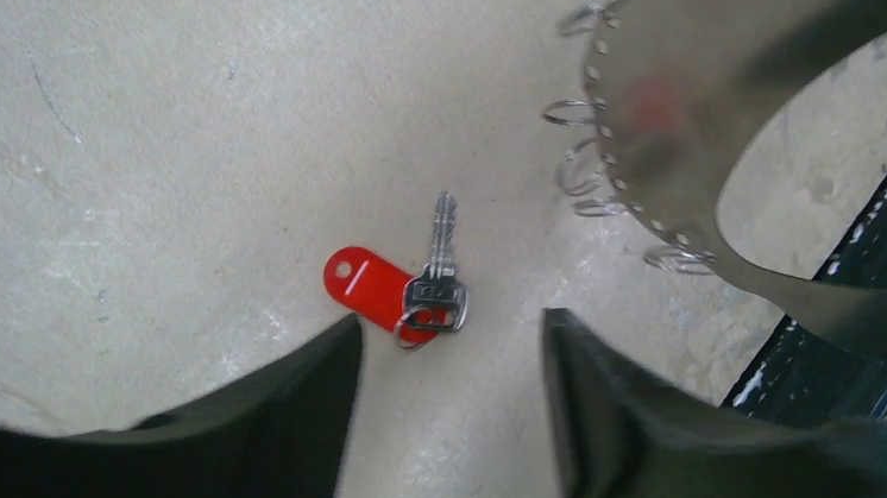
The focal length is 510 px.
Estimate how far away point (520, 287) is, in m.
0.204
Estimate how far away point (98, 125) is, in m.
0.174
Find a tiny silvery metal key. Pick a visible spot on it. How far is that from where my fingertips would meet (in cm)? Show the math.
Where the fingertips would meet: pixel (459, 316), depth: about 14.8 cm
Tiny silvery metal key: pixel (435, 292), depth: about 19.2 cm
Ahead = object depth - fingertip depth = 19.2 - 14.8 = 4.4 cm
Right of the fingertips: about -1.1 cm
Down from the fingertips: about -0.2 cm
Distance = sqrt(ahead^2 + right^2 + down^2) = sqrt(4.4^2 + (-1.1)^2 + (-0.2)^2) = 4.5 cm
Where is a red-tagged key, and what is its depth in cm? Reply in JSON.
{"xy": [365, 281], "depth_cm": 18.8}
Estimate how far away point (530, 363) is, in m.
0.205
